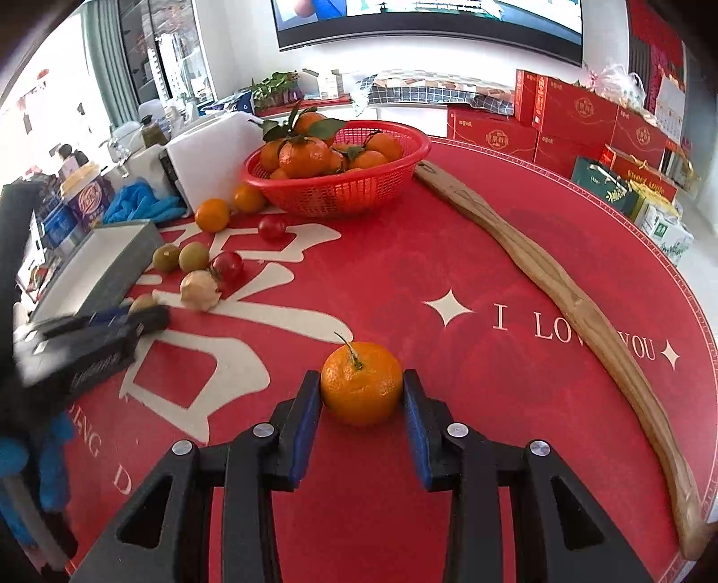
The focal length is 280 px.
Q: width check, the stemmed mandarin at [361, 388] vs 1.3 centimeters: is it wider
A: yep
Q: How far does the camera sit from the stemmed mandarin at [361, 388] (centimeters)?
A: about 9.9 centimeters
